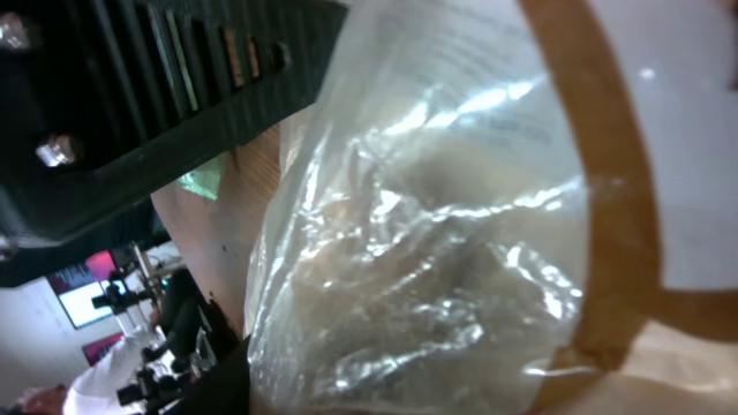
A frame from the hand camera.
> I want to know how far the point at column 54, row 196 is from the camera. Round it.
8 cm
> I want to know how far the point at column 82, row 308 is from the camera. Round it.
253 cm
> I want to know how far the point at column 351, row 167 is from the camera. Round it.
12 cm
> I want to know how far the point at column 217, row 110 is from the camera. Round it.
8 cm
> I want to know how far the point at column 278, row 88 is from the camera. Round it.
9 cm
> I want to know how far the point at column 188, row 108 is from the camera. Round it.
8 cm
